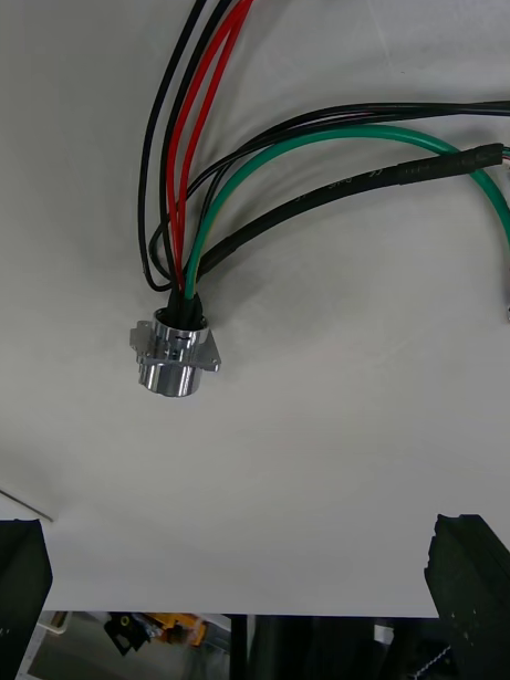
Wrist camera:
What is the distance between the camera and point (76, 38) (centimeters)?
Point (76, 38) has a depth from the camera of 12.4 cm.
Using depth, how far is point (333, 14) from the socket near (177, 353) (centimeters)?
Between point (333, 14) and the socket near (177, 353), the distance is 11.3 cm.
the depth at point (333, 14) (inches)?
Along the camera's viewing axis, point (333, 14) is 4.1 in out.
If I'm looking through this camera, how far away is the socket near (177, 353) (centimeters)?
From where the picture was taken, the socket near (177, 353) is about 16.1 cm away.
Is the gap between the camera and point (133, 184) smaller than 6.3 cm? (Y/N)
N
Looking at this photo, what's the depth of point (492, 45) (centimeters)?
The camera sees point (492, 45) at a depth of 10.1 cm.
